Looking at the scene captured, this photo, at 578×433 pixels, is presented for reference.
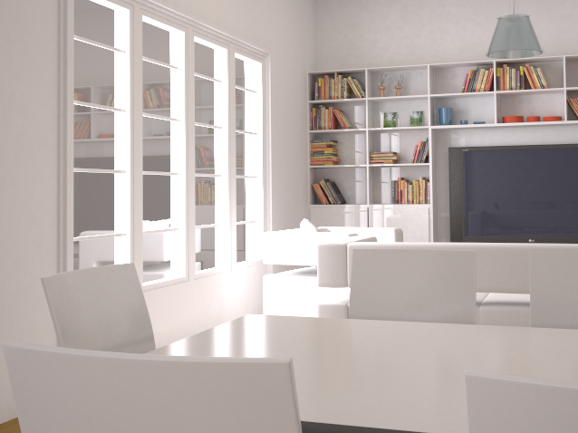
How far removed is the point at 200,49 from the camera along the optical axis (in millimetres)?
6357

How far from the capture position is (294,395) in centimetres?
111

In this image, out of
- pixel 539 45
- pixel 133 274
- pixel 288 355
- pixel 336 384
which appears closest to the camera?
pixel 336 384

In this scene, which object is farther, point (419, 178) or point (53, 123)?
point (419, 178)

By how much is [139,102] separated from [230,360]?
4.47 metres

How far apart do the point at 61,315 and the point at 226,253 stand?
4599mm

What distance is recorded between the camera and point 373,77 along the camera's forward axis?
882 cm

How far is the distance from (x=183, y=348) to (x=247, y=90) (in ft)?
17.2

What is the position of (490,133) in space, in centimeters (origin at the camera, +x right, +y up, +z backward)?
(212, 87, -842)

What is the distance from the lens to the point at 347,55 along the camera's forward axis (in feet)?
29.5

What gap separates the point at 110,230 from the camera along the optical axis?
5.14 m

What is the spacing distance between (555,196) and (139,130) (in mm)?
4648

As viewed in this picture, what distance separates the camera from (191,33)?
6.09m

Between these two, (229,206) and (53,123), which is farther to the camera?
(229,206)

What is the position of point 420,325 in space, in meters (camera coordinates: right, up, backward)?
(0.42, -0.35, -2.60)

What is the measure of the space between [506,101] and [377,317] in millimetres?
5842

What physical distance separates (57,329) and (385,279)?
4.48ft

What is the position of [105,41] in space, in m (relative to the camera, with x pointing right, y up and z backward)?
(-1.17, 1.12, -5.05)

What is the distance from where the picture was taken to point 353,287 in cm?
312

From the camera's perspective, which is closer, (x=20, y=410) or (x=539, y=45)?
(x=20, y=410)

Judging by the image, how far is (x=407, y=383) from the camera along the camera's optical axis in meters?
1.82

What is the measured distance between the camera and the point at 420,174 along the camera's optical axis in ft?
28.5

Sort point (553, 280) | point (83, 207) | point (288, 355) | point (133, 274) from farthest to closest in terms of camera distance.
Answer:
point (83, 207) → point (553, 280) → point (133, 274) → point (288, 355)
